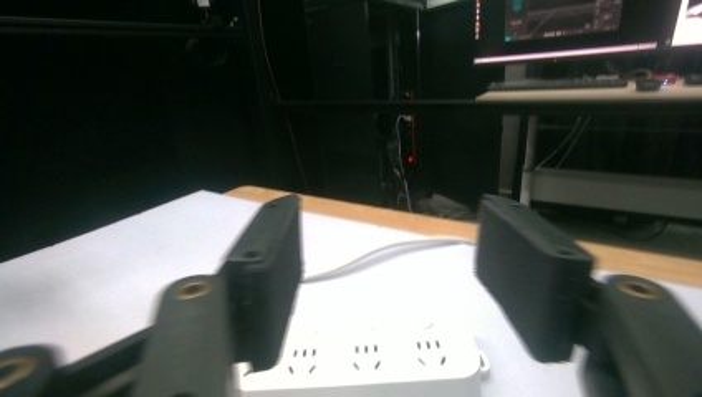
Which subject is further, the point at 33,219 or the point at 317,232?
the point at 33,219

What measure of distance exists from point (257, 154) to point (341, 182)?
468 millimetres

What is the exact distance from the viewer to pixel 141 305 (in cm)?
35.9

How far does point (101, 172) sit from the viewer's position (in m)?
0.953

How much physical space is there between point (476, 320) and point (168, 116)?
1.109 metres

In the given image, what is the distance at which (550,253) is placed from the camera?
0.070 metres

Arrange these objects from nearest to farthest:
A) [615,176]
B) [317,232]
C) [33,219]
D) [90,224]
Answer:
[317,232] < [33,219] < [90,224] < [615,176]

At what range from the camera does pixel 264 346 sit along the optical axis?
0.071m

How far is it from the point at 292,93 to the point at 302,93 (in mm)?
51

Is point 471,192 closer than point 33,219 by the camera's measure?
No

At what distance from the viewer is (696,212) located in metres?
1.366

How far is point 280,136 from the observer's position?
5.191 ft

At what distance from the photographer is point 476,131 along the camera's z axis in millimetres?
1917

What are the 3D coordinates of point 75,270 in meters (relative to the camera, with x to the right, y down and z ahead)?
(-0.334, 0.086, 0.434)

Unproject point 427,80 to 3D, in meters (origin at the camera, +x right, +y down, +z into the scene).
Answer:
(0.460, -0.703, 2.109)

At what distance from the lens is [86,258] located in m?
0.460

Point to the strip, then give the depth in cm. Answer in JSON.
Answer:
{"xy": [365, 366], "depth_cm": 22.9}

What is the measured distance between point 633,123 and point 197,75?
1891 mm
